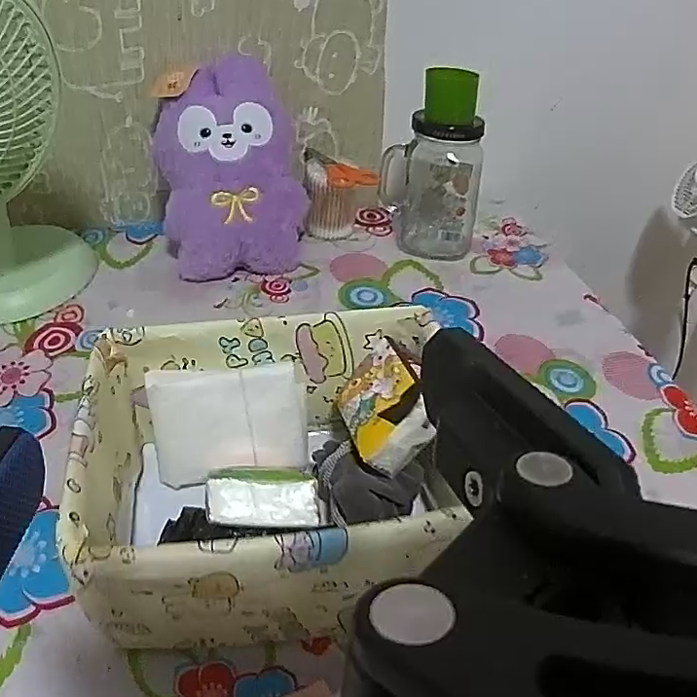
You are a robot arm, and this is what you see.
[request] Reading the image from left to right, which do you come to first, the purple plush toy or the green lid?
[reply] the purple plush toy
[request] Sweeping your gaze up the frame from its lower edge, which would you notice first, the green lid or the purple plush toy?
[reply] the purple plush toy
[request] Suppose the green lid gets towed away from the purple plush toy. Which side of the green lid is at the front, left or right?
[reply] right
